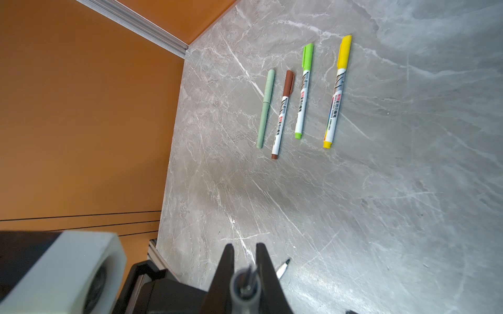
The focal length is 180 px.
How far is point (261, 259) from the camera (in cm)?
8.0
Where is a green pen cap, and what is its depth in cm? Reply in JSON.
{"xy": [308, 49], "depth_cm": 27.7}
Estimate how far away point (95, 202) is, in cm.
56.8
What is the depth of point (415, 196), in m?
0.173
